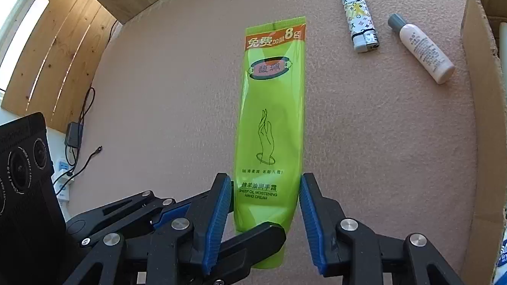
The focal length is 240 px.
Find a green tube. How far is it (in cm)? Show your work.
Location: (272, 105)
Edges: (237, 122), (303, 126)
Apparent size = √((303 − 237)² + (126 − 122)²) = 66 px
Real size ≈ 3.7 cm
Distance = focal length × real size / apparent size = 240 × 3.7 / 66 = 13.5 cm
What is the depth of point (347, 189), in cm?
16.2
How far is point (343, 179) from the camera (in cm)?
16.5
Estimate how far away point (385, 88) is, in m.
0.169
